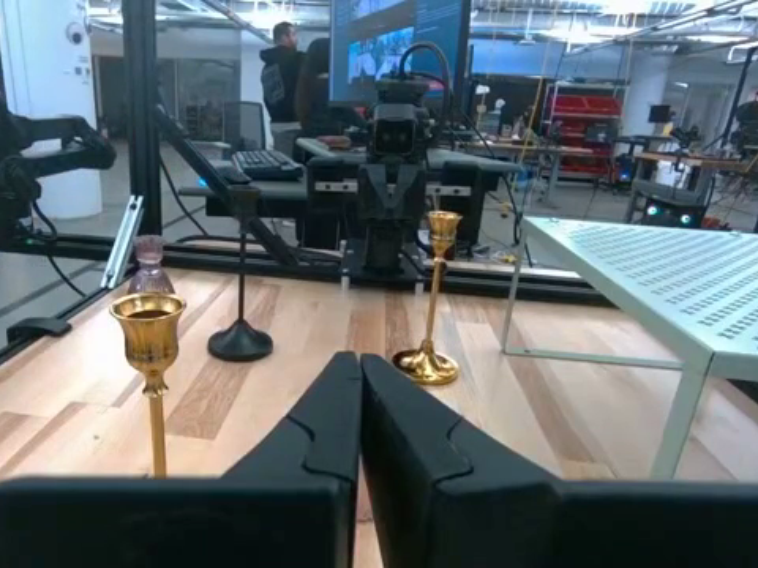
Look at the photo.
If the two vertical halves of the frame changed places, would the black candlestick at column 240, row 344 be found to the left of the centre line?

no

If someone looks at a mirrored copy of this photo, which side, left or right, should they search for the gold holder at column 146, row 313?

right

